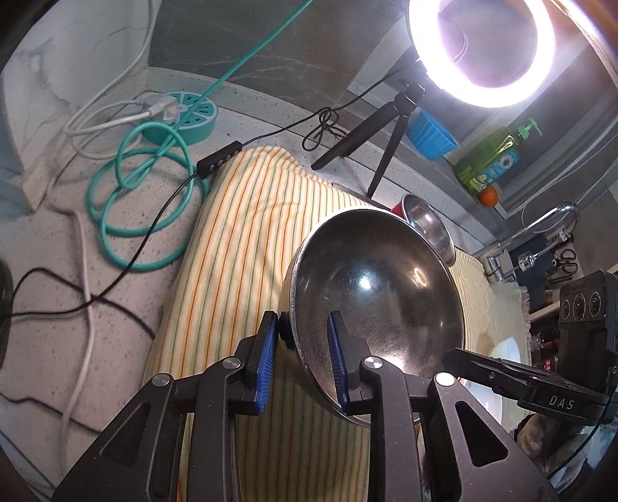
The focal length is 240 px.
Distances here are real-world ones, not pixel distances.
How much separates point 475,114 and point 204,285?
69.0 centimetres

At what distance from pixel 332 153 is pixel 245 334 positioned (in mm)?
281

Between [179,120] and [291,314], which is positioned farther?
[179,120]

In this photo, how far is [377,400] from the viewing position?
0.202 feet

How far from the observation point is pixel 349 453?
15.8 centimetres

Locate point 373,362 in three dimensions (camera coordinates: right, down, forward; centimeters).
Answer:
(2.5, 3.9, 7.8)

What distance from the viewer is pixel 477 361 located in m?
0.12

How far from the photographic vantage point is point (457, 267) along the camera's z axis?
1.253 ft

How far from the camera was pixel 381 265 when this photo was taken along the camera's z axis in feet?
0.58

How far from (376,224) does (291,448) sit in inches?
7.42

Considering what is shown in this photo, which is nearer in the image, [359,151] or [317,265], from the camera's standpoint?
[317,265]

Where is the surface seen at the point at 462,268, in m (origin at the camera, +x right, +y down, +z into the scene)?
(0.310, 0.023, 0.393)

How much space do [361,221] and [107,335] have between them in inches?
8.90

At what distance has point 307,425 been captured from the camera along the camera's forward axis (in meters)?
0.16

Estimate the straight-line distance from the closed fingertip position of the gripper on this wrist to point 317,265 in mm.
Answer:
37

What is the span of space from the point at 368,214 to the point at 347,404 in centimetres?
12.2

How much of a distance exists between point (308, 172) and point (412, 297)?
247 millimetres

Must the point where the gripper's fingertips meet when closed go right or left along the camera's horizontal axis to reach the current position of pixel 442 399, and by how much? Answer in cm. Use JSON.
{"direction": "right", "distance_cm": 4.4}

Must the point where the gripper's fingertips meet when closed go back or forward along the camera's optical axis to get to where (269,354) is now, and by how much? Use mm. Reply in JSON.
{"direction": "back", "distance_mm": 41}

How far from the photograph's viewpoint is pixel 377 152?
0.41 meters

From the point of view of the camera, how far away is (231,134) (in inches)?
12.38

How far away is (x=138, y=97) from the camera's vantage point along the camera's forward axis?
0.869 ft

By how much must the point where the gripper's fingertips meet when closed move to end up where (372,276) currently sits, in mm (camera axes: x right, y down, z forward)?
(52, -19, 46)

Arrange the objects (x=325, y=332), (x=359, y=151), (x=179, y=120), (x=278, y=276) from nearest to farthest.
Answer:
(x=325, y=332), (x=278, y=276), (x=179, y=120), (x=359, y=151)

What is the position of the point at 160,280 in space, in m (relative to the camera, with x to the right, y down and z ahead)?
(-0.131, 0.022, 0.187)

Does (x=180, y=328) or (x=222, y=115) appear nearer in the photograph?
(x=180, y=328)

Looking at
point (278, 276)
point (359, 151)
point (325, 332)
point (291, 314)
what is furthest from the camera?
point (359, 151)
